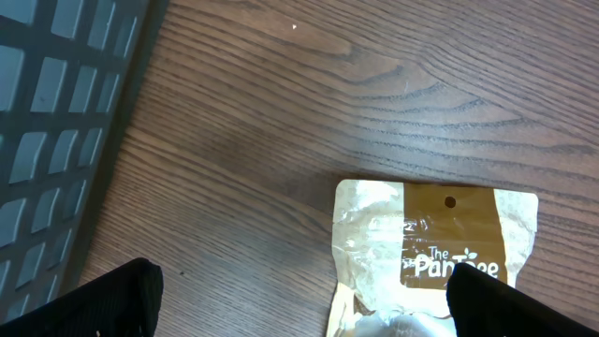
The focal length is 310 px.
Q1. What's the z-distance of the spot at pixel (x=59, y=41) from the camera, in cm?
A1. 13.7

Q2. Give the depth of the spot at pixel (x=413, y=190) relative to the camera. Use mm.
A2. 198

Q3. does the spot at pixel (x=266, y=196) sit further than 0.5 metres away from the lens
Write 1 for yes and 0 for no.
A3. 0

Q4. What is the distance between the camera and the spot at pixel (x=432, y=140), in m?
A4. 0.224

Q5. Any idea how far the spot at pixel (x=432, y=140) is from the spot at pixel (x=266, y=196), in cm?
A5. 13.2

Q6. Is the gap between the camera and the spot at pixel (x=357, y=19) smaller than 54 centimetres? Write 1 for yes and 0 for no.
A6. 1

